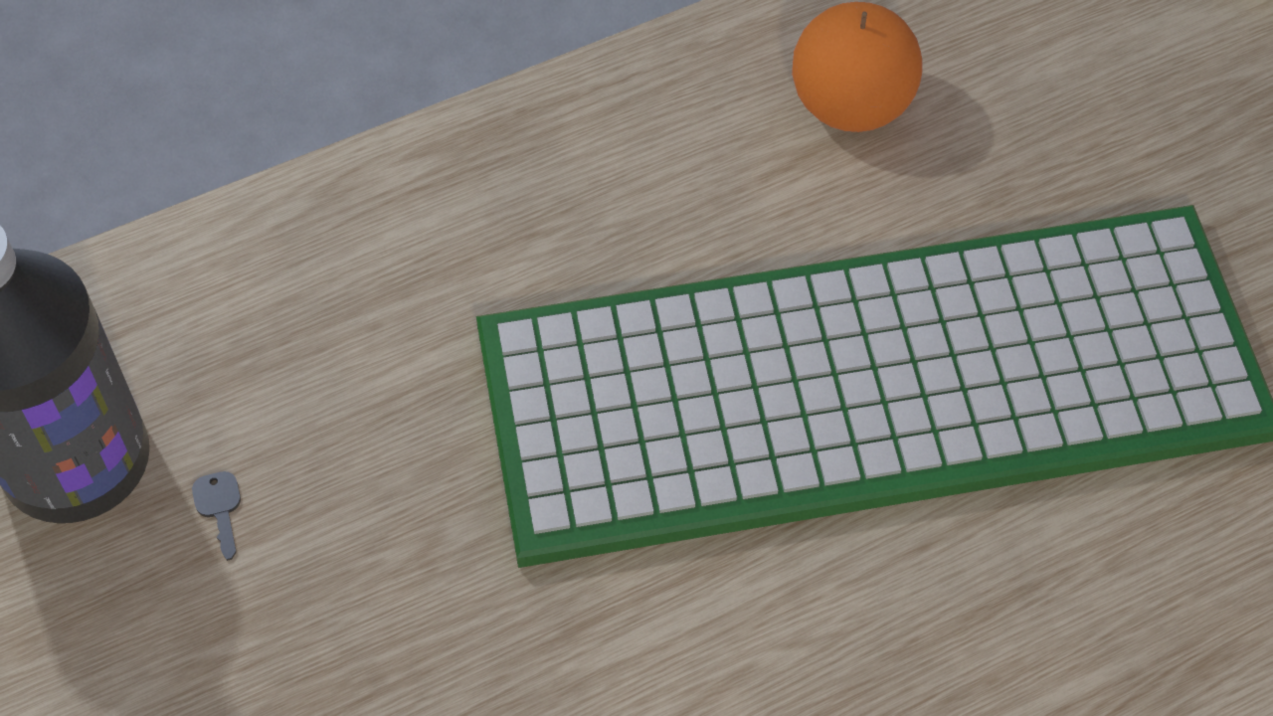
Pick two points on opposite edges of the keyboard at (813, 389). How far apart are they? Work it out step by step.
Real span ≈ 35.7 cm
Edges: (496, 442), (1239, 318)
Span in the image = √((1239 − 496)² + (442 − 318)²) = 753 px
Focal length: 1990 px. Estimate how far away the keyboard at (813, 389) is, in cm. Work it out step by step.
Distance from the camera = focal length × real span ÷ span in the image = 1990 × 35.7 ÷ 753 = 94.3 cm
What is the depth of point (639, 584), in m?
0.891
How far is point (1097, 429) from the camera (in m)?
0.913
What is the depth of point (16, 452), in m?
0.851
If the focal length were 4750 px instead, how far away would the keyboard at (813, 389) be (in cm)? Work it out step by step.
Distance from the camera = focal length × real span ÷ span in the image = 4750 × 35.7 ÷ 753 = 225.2 cm
